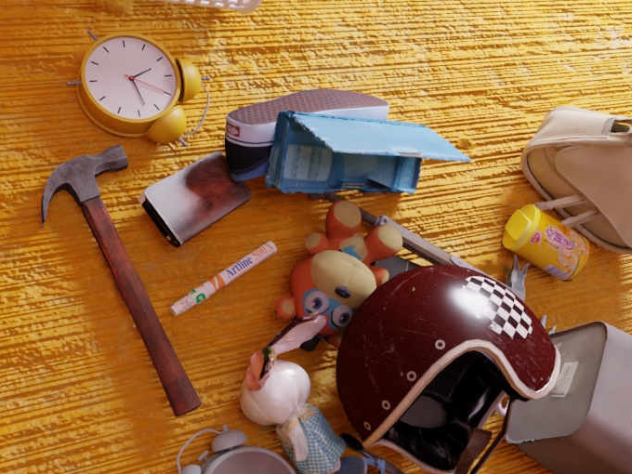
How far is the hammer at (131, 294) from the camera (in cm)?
91.8
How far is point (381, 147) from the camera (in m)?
0.941
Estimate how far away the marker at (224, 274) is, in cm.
97.5
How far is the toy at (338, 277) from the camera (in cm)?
99.2
